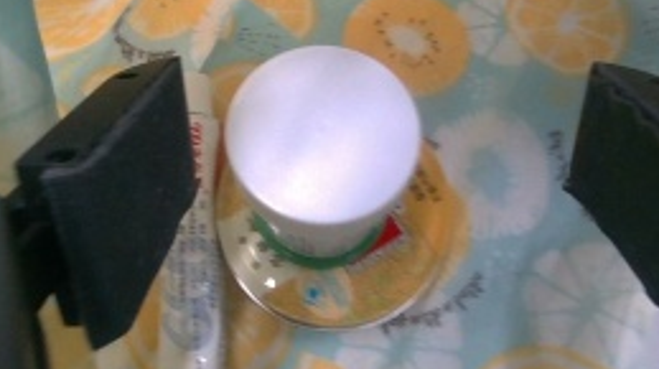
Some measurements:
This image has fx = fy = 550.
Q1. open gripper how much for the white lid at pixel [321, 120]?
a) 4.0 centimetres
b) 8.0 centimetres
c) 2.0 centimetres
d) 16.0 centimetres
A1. a

